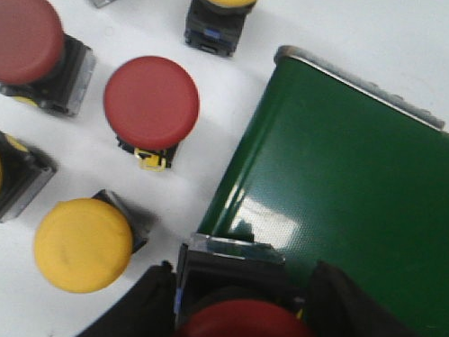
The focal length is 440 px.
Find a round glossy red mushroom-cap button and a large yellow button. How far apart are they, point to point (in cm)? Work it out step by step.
Round glossy red mushroom-cap button: pixel (11, 37), depth ≈ 17.1 cm
Large yellow button: pixel (83, 241), depth ≈ 17.8 cm
Gap in the image plane ≈ 8.3 cm
Depth gap = 17.8 − 17.1 = 0.7 cm
Total distance = √(gap in the image plane² + depth gap²) = √(8.3² + 0.7²) = 8.3 cm
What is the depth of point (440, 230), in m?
0.200
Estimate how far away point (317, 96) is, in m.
0.192
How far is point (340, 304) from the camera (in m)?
0.102
